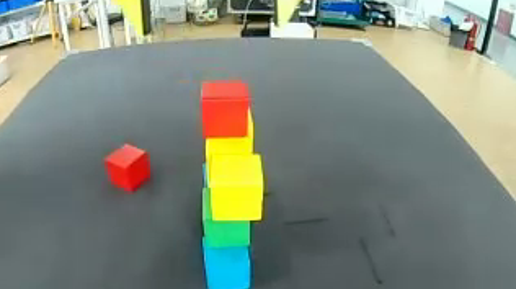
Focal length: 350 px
Prompt: What's the depth of the yellow cube at (x=235, y=175) in this frame (centimetres)? A rough figure will do. Number only.
Response: 20

Prompt: teleop here, will the yellow cube at (x=235, y=175) fit between the pads at 2 centimetres open? Write 1 for yes and 0 for no.
Response: 0

Prompt: Let me know the depth of the red cube at (x=126, y=164). I need it in centimetres. A rough figure will do. Number only.
Response: 31

